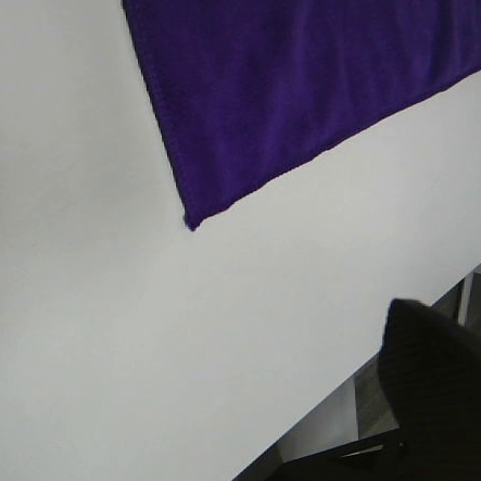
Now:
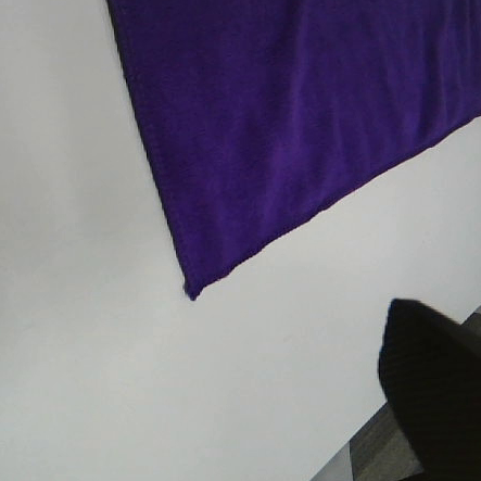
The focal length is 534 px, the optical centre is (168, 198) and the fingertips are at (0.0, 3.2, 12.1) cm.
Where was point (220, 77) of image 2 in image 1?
[221, 10]
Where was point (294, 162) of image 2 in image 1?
[297, 100]
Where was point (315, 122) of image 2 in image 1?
[319, 59]
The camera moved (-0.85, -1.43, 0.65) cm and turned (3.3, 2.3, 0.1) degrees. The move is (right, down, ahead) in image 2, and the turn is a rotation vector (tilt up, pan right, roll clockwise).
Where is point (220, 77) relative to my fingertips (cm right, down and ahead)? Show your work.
Same point in image 1: (221, 10)
Lens distortion: small
With the camera's turn undone = (221, 10) rotated by (-3.3, -2.3, -0.1) degrees = (198, 44)
Shift in y = 44 - 77 = -33 px
Pixels from centre = 44 - 198 = -154 px
Depth = (focal length · move down - pixels from centre · move ahead) / shift = (534 · (-1.43) - (-154) · 0.65) / (-33) = (-763.62 - (-100.1)) / (-33) = -663.52 / (-33) = 20.1 cm
Right of the camera = (x - centre x) · depth / focal length = (220 - 168) · 20.1 / 534 = 2.0 cm
Down from the camera = (y - centre y) · depth / focal length = (77 - 198) · 20.1 / 534 = -4.6 cm
Offset = (right, down, depth) - fingertips = (2.0, -4.6, 20.1) - (0.0, 3.2, 12.1) = (2.0, -7.8, 8.0) cm
Is that point where the fingertips would close? no
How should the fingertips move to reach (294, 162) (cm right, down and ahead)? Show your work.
Same point in image 1: (297, 100)
Lens distortion: small
With the camera's turn undone = (297, 100) rotated by (-3.3, -2.3, -0.1) degrees = (273, 132)
Shift in y = 132 - 162 = -30 px
Pixels from centre = 132 - 198 = -66 px
Depth = (focal length · move down - pixels from centre · move ahead) / shift = (534 · (-1.43) - (-66) · 0.65) / (-30) = (-763.62 - (-42.9)) / (-30) = -720.72 / (-30) = 24.0 cm
Right of the camera = (x - centre x) · depth / focal length = (294 - 168) · 24.0 / 534 = 5.7 cm
Down from the camera = (y - centre y) · depth / focal length = (162 - 198) · 24.0 / 534 = -1.6 cm
Offset = (right, down, depth) - fingertips = (5.7, -1.6, 24.0) - (0.0, 3.2, 12.1) = (5.7, -4.8, 11.9) cm
Is that point where the fingertips would close? no
